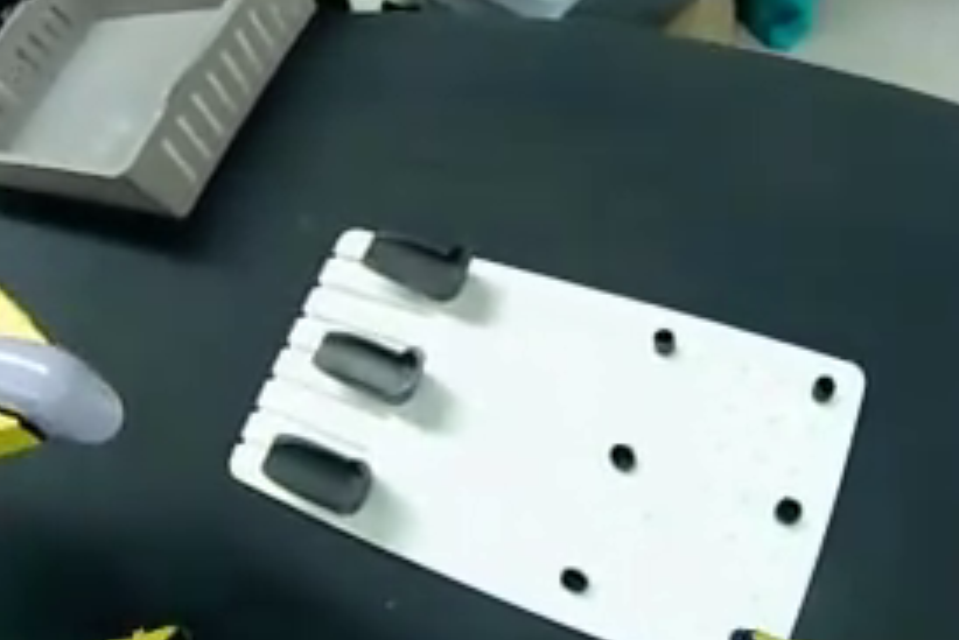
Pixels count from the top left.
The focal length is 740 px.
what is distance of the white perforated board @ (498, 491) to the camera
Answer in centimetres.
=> About 34.7 centimetres.
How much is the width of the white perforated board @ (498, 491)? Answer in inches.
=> About 6.2 inches.
